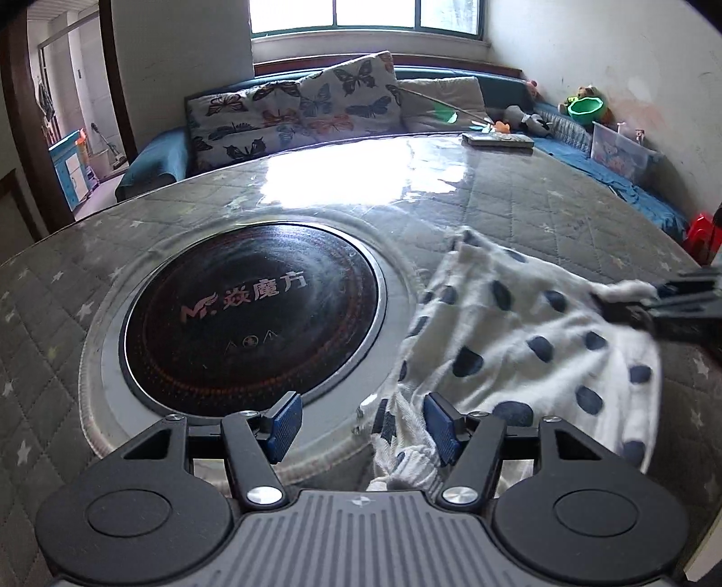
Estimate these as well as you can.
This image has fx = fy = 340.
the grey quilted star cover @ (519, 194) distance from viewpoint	16.3 inches.
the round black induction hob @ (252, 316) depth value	10.3 inches.
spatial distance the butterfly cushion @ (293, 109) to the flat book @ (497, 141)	55.0 inches.
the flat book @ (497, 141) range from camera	22.4 inches.
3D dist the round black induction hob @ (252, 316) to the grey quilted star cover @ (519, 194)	15.2 inches.
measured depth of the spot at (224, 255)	12.7 inches.
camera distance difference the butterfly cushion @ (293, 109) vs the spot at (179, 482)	58.1 inches.
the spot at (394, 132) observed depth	69.2 inches.
